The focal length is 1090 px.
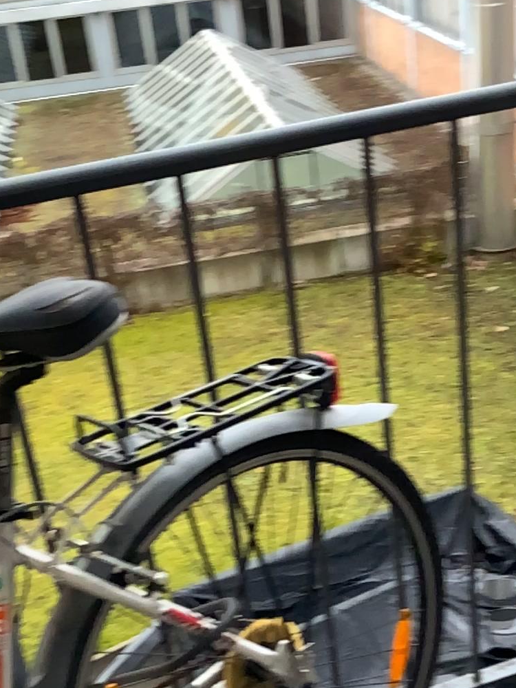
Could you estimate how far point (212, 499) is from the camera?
139 centimetres

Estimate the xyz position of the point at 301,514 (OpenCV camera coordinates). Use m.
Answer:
(0.06, 0.24, 1.50)

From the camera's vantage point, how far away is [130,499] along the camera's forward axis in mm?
1308

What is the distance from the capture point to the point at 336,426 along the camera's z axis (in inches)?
58.4

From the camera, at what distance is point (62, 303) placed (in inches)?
46.1

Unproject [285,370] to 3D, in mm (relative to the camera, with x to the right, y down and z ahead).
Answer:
(35, 34, 1417)

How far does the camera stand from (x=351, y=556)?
1.57 metres

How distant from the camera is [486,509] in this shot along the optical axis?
1725 millimetres

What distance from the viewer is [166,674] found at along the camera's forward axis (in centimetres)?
143

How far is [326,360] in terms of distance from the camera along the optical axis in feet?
5.04

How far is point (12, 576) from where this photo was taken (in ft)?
4.03

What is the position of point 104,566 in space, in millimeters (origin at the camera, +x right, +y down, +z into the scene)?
(-177, 256, 1255)
